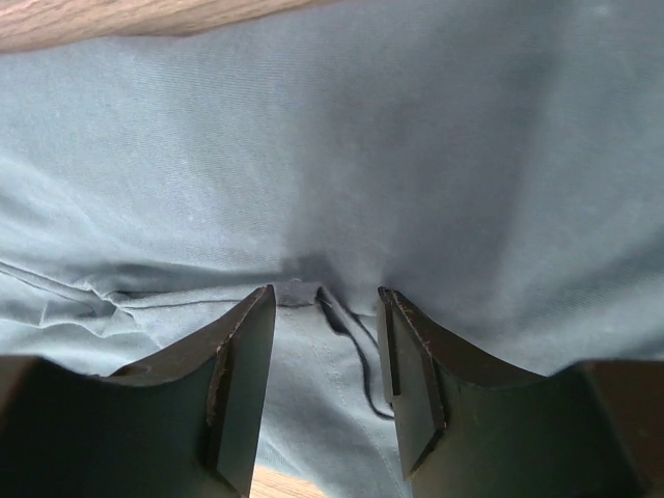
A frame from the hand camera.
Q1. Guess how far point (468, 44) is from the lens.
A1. 10.7 cm, roughly.

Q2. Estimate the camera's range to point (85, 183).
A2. Looks like 17.0 cm.

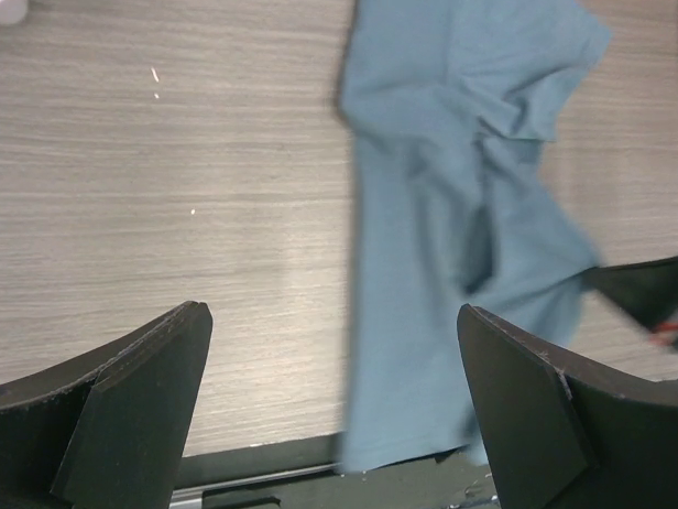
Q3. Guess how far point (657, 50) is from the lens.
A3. 50.9 cm, roughly.

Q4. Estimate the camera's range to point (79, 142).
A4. Looks like 35.3 cm.

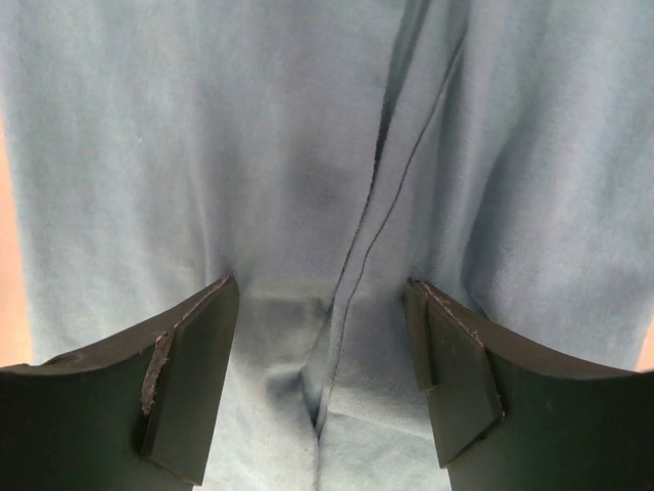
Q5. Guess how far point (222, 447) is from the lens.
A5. 17.5 cm, roughly.

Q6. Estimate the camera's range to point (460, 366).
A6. Looks like 9.6 cm.

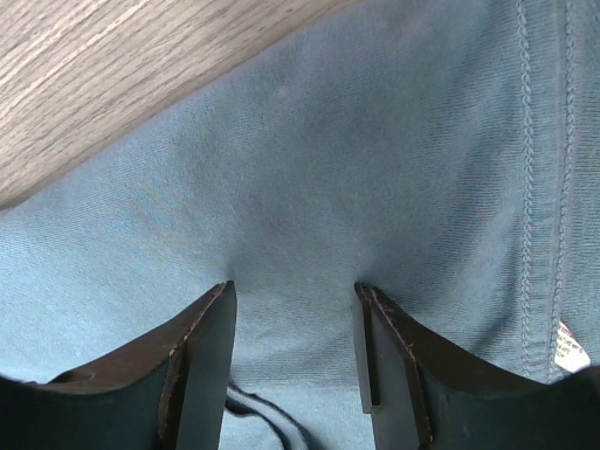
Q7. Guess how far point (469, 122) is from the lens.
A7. 12.0 cm, roughly.

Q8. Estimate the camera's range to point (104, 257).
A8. Looks like 16.9 cm.

